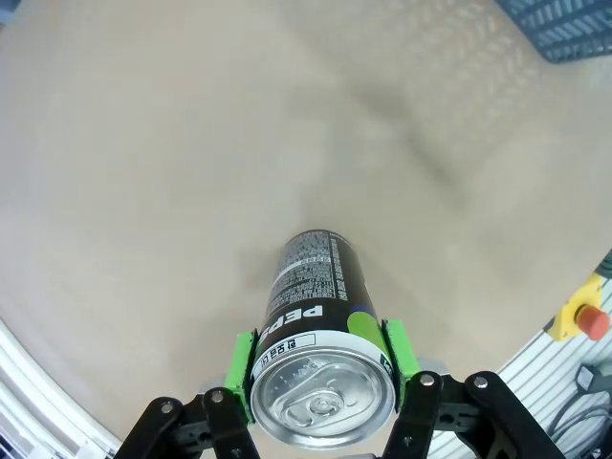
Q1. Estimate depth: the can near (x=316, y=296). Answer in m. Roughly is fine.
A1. 0.14 meters

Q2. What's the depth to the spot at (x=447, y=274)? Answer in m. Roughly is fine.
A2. 0.25 meters

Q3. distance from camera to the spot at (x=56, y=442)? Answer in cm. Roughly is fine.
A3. 32 centimeters

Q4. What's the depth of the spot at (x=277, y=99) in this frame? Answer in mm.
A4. 223 millimeters

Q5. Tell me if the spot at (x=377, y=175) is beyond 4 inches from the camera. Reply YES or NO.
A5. YES

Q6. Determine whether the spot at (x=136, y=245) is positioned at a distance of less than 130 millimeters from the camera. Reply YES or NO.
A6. NO

